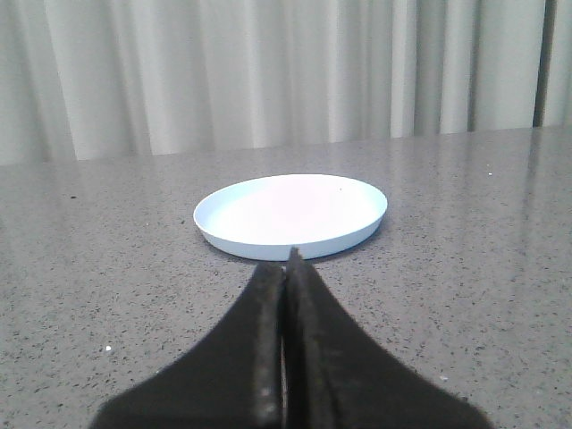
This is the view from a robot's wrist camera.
Which sits in front relative to the camera, point x=162, y=119 or point x=410, y=326?
Point x=410, y=326.
What is the depth value of point x=39, y=45?
69.8 cm.
Nearer to camera: point x=466, y=193, or point x=117, y=68?
Point x=466, y=193.
What distance separates point x=383, y=108 from the camera?
75.3 cm.
